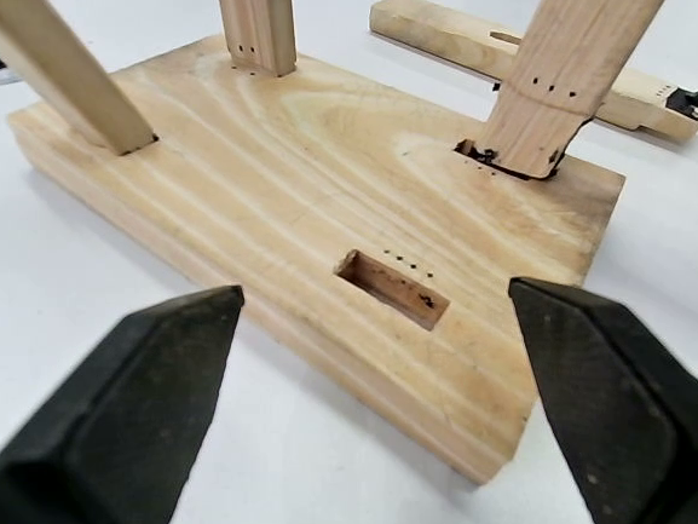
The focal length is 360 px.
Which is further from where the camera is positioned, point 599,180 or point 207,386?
point 599,180

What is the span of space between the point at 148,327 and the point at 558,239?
0.508 ft

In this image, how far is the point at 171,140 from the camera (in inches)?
7.12

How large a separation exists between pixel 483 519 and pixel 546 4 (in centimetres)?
18.6

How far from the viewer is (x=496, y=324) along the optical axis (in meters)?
0.125

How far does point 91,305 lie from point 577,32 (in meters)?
0.222

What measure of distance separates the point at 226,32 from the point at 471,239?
19.2cm

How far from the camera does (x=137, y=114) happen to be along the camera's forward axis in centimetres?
17.2

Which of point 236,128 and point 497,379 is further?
point 236,128

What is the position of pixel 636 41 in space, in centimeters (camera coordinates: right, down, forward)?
(10.6, -8.1, 13.7)

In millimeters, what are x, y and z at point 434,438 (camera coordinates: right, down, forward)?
(28, 57, 116)

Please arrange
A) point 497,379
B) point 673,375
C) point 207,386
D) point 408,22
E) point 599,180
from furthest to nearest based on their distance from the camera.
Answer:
point 408,22 → point 599,180 → point 497,379 → point 207,386 → point 673,375

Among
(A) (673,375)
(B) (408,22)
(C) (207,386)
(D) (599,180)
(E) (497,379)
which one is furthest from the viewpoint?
(B) (408,22)

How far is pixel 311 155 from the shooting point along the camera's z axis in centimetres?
18.0

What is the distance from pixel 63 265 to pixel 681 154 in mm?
376

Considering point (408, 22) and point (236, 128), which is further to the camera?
point (408, 22)

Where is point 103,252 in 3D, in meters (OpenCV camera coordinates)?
(-0.114, -0.004, 0.170)

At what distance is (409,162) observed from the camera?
18.2cm

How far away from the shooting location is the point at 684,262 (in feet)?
0.610

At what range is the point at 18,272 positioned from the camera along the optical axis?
16.0 cm

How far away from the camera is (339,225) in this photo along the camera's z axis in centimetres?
15.1

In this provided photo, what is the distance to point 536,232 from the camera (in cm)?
15.6

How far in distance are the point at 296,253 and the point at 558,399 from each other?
96 millimetres
